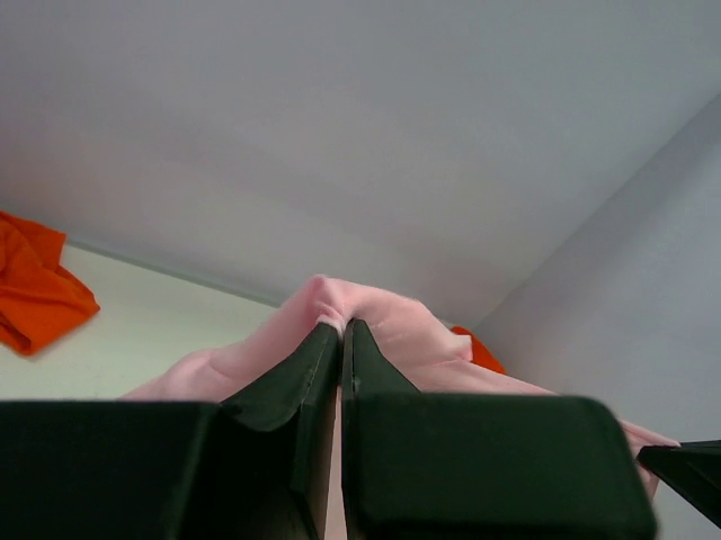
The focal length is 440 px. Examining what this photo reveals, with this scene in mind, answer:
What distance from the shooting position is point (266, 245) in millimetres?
849

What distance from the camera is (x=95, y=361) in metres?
0.593

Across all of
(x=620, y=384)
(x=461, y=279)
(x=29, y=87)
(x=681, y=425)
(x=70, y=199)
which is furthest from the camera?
(x=461, y=279)

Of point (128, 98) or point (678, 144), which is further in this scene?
point (678, 144)

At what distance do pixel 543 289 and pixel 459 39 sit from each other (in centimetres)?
62.4

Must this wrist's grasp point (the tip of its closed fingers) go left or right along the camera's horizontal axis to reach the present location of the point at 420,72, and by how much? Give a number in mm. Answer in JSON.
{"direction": "right", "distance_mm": 110}

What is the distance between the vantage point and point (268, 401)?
0.259ft

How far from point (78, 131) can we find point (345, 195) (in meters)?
0.433

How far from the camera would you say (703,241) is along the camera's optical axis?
2.689ft

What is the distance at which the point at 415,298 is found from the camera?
1048 mm

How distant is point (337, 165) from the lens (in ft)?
2.555

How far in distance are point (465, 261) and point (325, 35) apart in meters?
0.574

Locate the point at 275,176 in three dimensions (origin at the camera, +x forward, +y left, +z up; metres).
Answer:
(0.762, 0.140, 0.174)

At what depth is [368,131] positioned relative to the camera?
753 millimetres

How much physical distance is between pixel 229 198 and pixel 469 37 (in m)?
0.475

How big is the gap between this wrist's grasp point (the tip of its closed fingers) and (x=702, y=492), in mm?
371

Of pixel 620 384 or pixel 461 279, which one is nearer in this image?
pixel 620 384

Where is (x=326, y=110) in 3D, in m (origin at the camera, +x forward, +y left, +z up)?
(0.712, 0.049, 0.269)

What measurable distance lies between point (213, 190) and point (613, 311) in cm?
82.9

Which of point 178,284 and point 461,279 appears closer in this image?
point 178,284

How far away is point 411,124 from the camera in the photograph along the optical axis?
2.510 feet

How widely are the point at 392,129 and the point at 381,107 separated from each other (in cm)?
4.6

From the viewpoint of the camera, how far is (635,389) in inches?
32.83

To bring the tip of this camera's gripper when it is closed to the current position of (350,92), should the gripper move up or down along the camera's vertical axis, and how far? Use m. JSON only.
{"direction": "up", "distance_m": 0.312}

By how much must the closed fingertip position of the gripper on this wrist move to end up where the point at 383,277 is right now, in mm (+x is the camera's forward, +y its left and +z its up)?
(829, -66, 16)

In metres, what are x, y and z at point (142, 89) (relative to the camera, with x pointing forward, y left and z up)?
(0.626, 0.307, 0.269)

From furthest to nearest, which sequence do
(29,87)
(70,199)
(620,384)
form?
(620,384)
(70,199)
(29,87)
